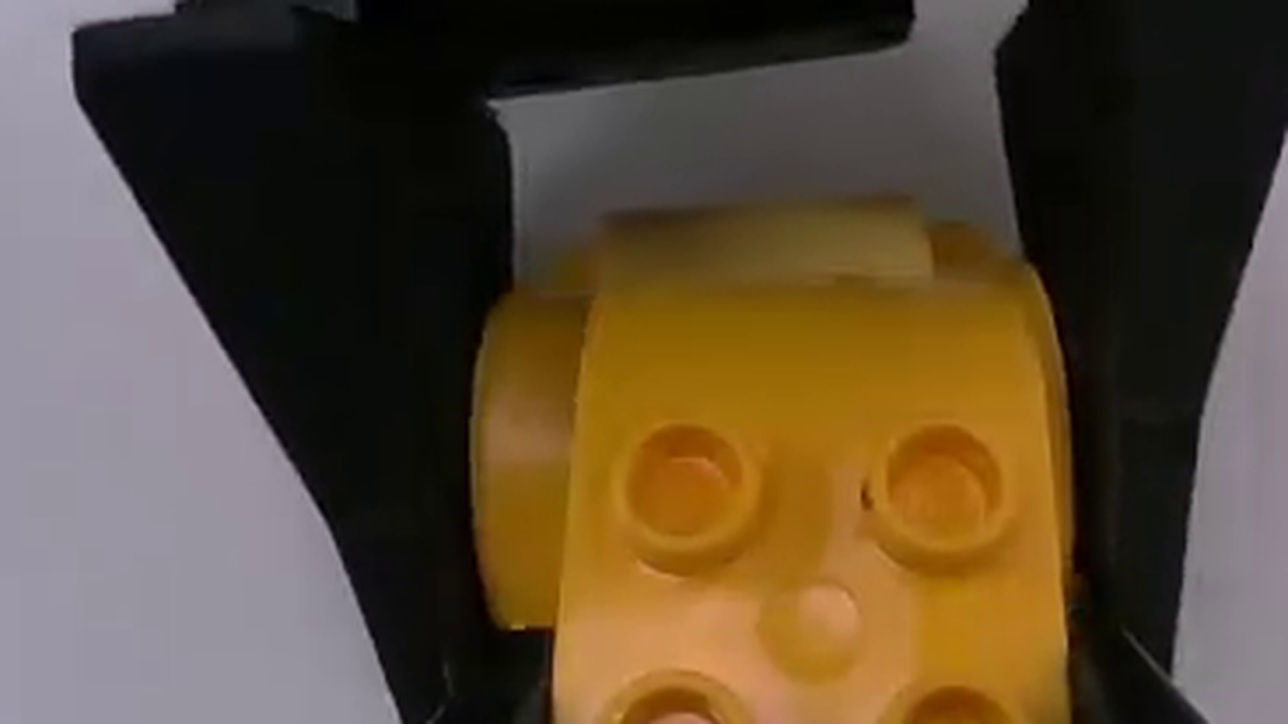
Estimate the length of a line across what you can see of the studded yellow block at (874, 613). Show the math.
Actual size ≈ 3.2 cm
Edges: (554, 613), (1062, 613)
Size in the image = 1062 - 554 = 508 px
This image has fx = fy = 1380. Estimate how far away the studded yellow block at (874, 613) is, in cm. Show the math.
Distance from the camera = focal length × actual size / size in the image = 1380 × 3.2 / 508 = 8.7 cm
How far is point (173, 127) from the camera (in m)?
0.107
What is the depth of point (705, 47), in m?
0.119
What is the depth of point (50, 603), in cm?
15.1
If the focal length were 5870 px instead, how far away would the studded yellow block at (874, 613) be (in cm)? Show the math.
Distance from the camera = focal length × actual size / size in the image = 5870 × 3.2 / 508 = 37.0 cm
